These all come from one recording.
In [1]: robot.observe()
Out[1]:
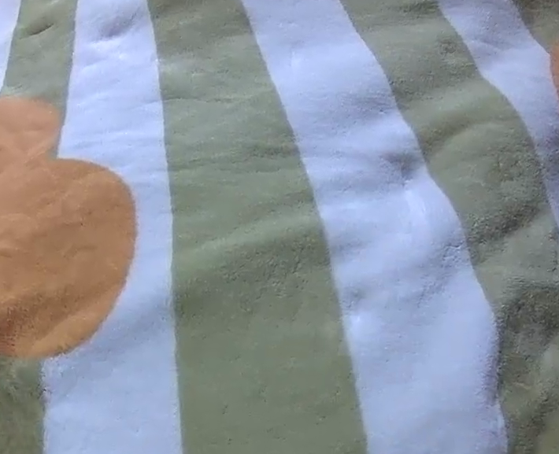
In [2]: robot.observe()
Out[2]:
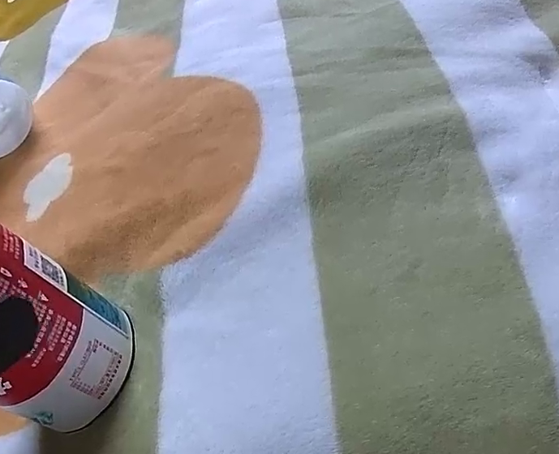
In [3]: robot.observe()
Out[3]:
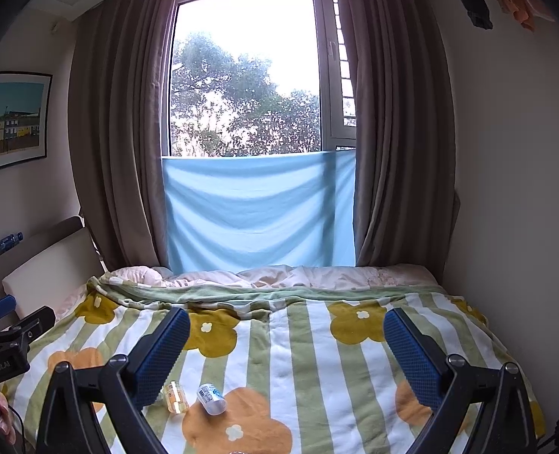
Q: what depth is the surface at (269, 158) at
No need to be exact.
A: 1.13 m
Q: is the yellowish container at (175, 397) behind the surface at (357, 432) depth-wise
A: Yes
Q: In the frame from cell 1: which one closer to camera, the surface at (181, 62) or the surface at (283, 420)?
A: The surface at (283, 420)
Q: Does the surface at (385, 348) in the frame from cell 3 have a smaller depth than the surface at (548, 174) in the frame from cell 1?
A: No
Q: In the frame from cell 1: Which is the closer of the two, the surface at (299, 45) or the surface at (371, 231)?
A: The surface at (371, 231)
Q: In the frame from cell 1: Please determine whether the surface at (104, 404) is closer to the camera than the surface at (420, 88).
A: Yes
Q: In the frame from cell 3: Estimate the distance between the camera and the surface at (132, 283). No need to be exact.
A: 0.83 m
